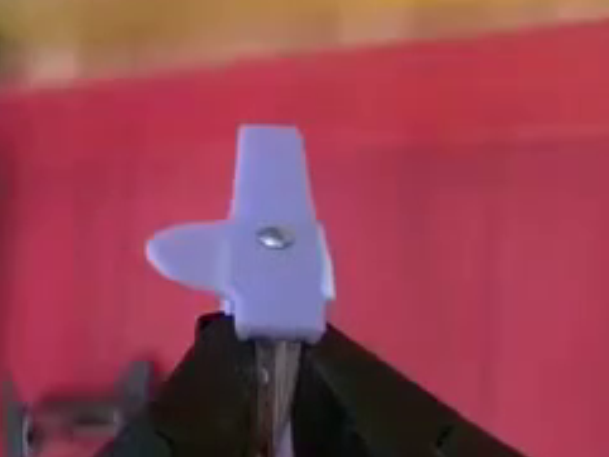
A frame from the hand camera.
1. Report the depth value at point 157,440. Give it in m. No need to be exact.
Approximately 0.07m.
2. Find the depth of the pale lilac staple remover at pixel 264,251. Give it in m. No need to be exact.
Approximately 0.11m.
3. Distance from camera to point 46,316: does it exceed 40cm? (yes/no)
No.
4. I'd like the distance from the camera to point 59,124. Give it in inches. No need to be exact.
Approximately 9in.
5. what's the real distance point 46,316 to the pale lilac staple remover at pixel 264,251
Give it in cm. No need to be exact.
Approximately 18cm.
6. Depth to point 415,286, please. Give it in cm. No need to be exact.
Approximately 22cm.
